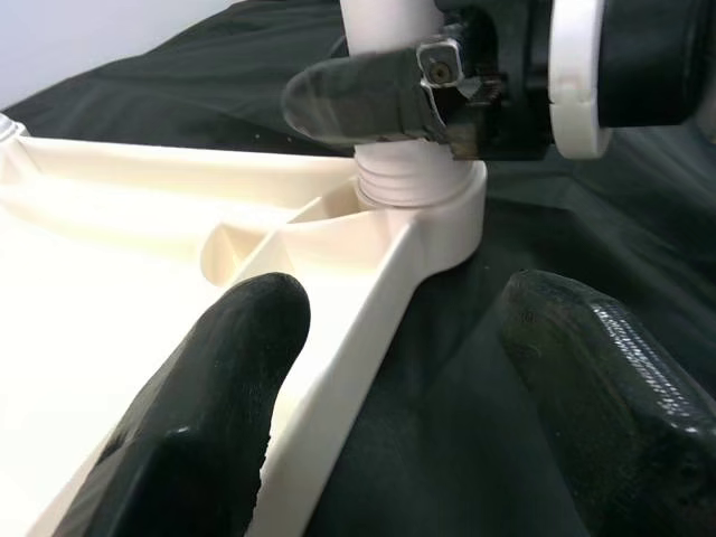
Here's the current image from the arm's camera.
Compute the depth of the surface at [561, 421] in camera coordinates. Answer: Approx. 3.0 inches
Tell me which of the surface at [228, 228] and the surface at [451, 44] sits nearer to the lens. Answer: The surface at [451, 44]
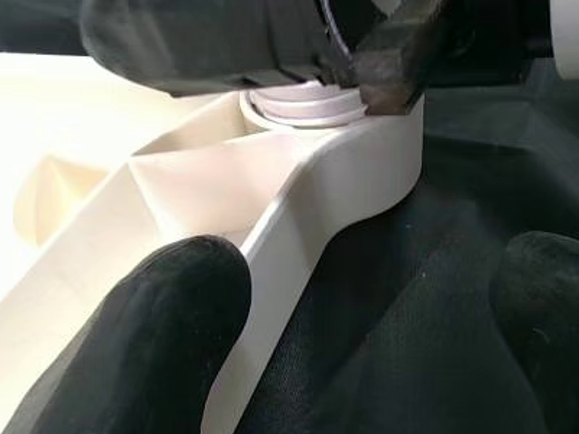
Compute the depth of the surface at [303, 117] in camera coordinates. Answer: Approx. 6.4 inches
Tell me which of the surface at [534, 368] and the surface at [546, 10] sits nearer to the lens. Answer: The surface at [534, 368]
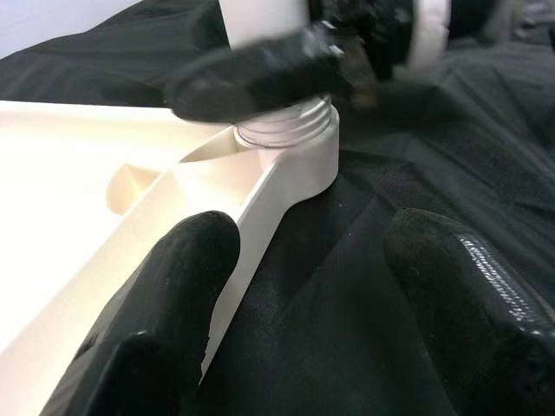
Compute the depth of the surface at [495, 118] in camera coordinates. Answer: Approx. 8.5 inches
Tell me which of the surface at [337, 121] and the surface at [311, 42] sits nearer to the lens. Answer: The surface at [311, 42]
